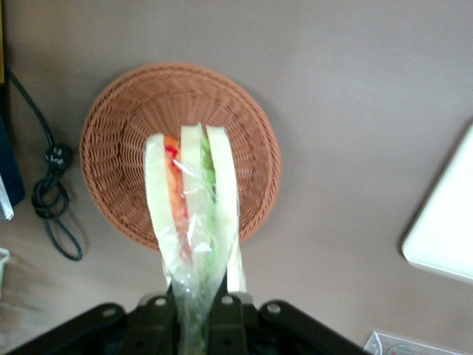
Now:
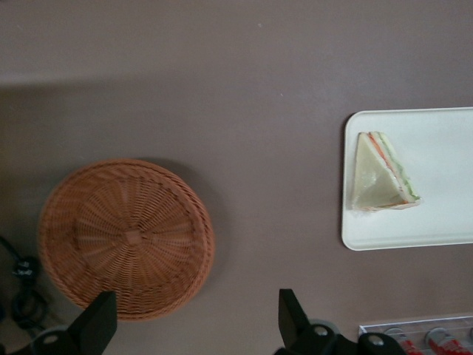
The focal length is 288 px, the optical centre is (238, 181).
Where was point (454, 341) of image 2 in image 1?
out of view
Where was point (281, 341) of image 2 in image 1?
hidden
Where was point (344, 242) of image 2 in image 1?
[401, 251]
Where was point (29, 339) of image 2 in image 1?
[42, 229]
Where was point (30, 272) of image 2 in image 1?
[62, 162]
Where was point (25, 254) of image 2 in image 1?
[62, 141]
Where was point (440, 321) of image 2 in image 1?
out of view
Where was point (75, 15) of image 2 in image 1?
out of view
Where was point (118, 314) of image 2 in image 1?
[143, 239]
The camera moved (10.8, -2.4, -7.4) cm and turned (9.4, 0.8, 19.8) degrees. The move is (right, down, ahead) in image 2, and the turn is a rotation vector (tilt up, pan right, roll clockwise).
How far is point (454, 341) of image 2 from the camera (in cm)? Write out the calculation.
In image 1: out of view, so can't triangulate
Depth by eye ≈ 58.7 cm
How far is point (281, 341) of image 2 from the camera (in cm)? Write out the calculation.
In image 1: hidden, so can't triangulate
Depth by eye ≈ 59.4 cm
